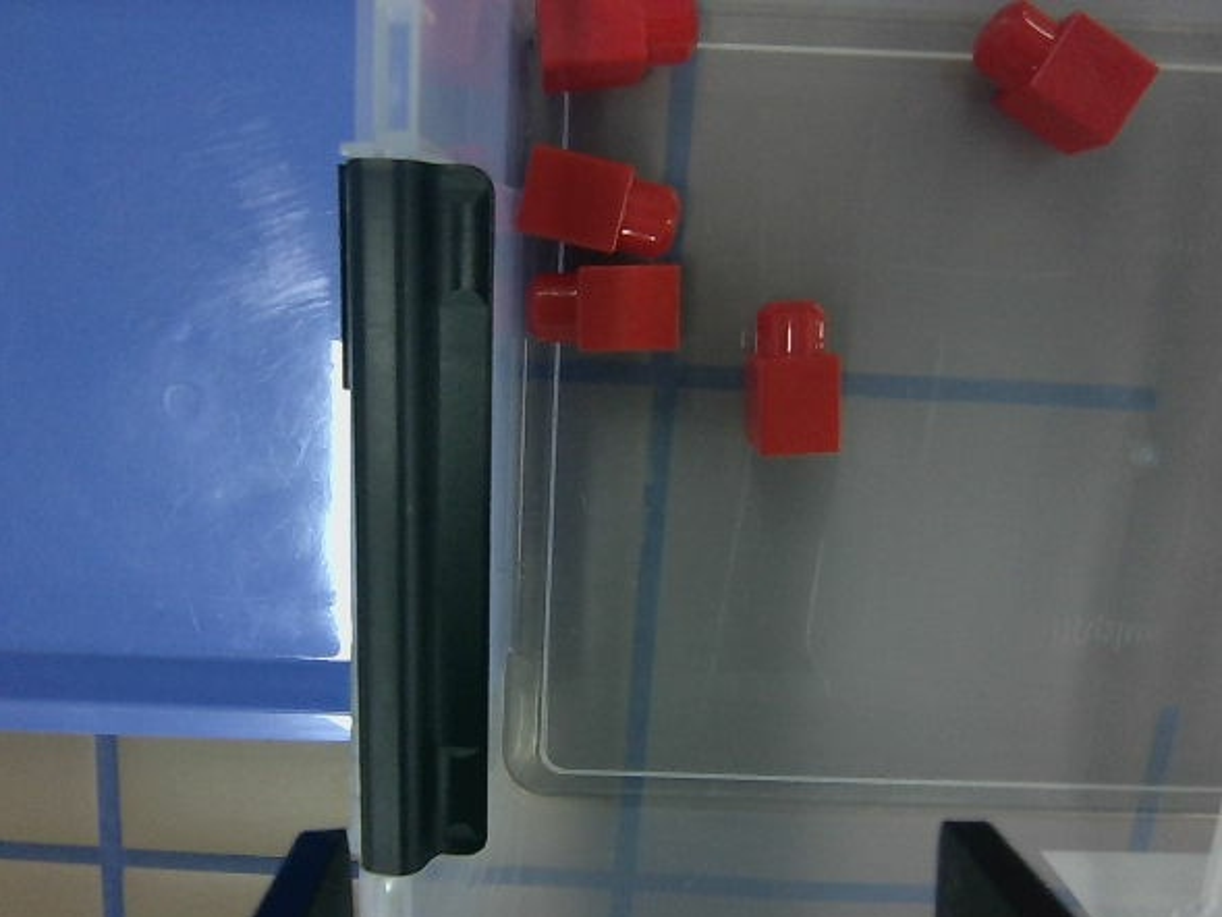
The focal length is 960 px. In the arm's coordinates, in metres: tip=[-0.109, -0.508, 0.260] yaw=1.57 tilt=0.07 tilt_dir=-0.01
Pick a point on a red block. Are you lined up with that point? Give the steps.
Red block: at (795, 384)
Where the gripper would land: (597, 531)
Error right in the image ~ 0.073 m
Error up in the image ~ 0.063 m
Image right, in the arm's axes = (cos(yaw), sin(yaw)) = (cos(1.57), sin(1.57)) = (0.001, 1.000)
Image up, in the arm's axes = (-sin(yaw), cos(yaw)) = (-1.000, 0.001)
Move = error right * image right + error up * image up = 0.073 * (0.001, 1.000) + 0.063 * (-1.000, 0.001) = (-0.063, 0.073) m
Target = tip + move = (-0.109, -0.508) + (-0.063, 0.073) = (-0.172, -0.435) m
Distance to move = sqrt((-0.063)**2 + 0.073**2) = 0.096 m
Lined up (within 0.02 m)? 0.096 >= 0.02, so no
